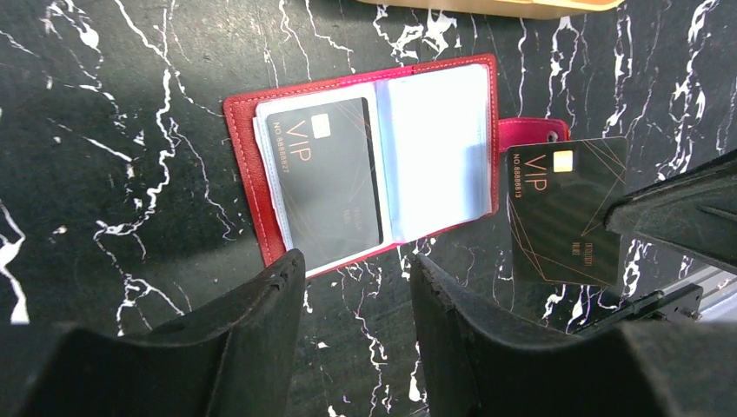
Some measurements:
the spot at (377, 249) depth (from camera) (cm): 22.3
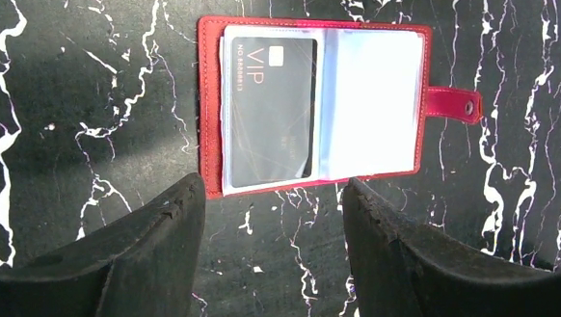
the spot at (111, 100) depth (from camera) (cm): 21.5
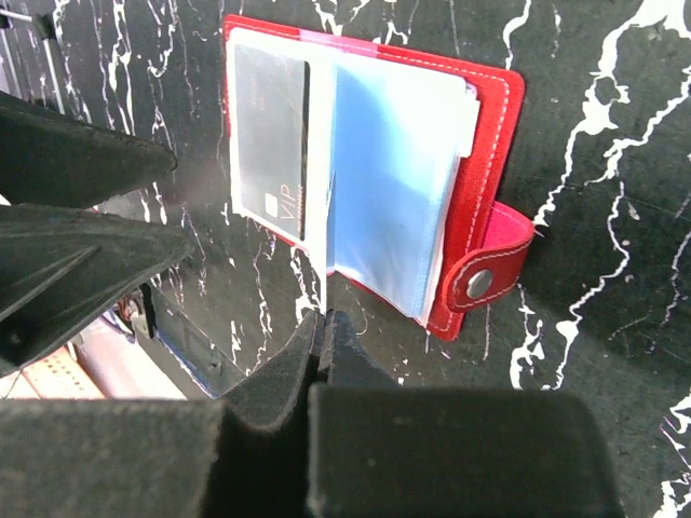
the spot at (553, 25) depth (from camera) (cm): 13.0
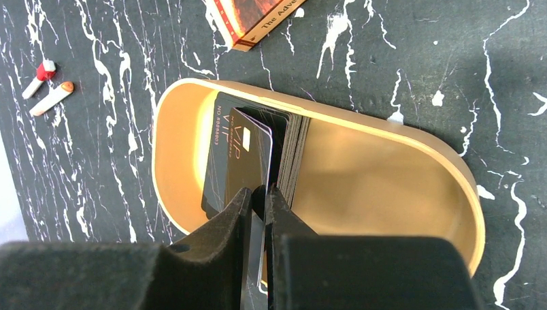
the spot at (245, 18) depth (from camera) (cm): 17.1
